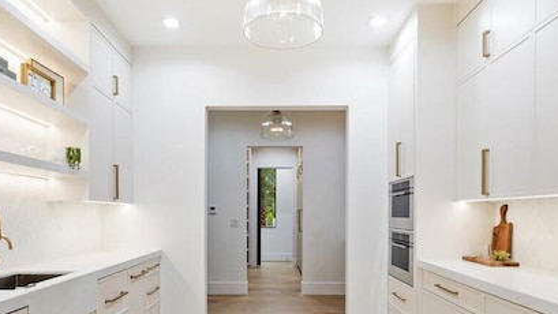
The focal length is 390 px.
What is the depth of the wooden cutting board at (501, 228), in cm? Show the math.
Edges: (503, 203), (500, 260)
True span ~ 40.5 cm
Apparent span = sqrt((503 - 500)**2 + (260 - 203)**2) = 57 px
Distance from the camera = focal length * true span / apparent span = 390 * 40.5 / 57 = 277.1 cm
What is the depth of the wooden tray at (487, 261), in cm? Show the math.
Edges: (461, 258), (519, 265)
True span ~ 39.2 cm
Apparent span = sqrt((519 - 461)**2 + (265 - 258)**2) = 58 px
Distance from the camera = focal length * true span / apparent span = 390 * 39.2 / 58 = 263.6 cm
